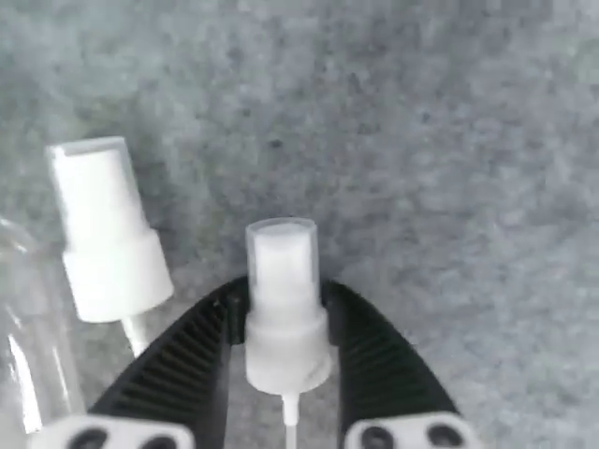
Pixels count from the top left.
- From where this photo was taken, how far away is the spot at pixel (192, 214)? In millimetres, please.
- 115mm
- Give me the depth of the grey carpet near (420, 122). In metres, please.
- 0.109m
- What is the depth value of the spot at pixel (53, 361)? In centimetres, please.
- 12.8cm
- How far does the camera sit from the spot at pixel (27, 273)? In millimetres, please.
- 120mm
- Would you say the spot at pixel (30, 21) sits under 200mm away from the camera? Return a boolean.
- true
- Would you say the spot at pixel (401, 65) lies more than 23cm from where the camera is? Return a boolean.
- false
